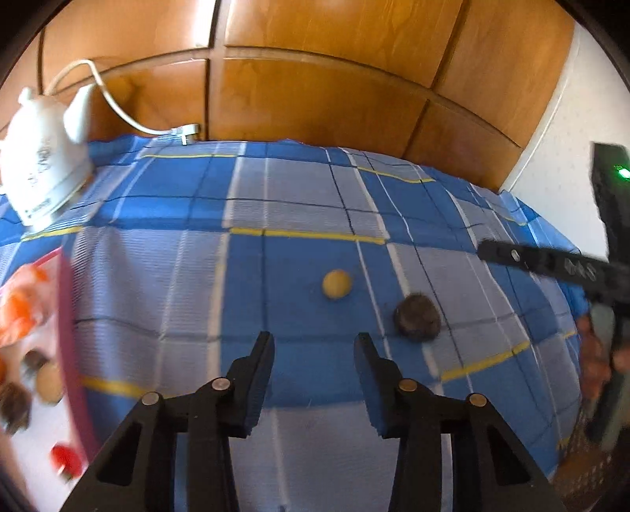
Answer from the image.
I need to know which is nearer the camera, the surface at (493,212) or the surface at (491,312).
The surface at (491,312)

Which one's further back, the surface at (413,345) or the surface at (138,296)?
The surface at (413,345)

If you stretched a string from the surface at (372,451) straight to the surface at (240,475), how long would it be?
8.9 centimetres

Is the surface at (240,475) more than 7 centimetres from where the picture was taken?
Yes

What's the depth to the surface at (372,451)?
13.1 centimetres

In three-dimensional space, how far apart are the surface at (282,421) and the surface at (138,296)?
14.4 centimetres

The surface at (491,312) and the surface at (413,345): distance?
14.1 centimetres

